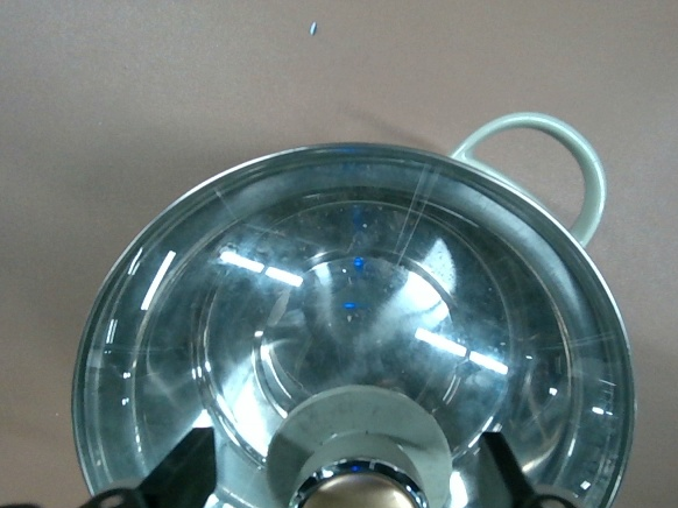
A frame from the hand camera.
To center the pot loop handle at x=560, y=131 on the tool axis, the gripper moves 8.7 cm right and 12.4 cm up.
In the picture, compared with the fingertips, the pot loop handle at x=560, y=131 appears higher.
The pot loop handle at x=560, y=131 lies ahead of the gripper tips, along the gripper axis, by 3.3 cm.
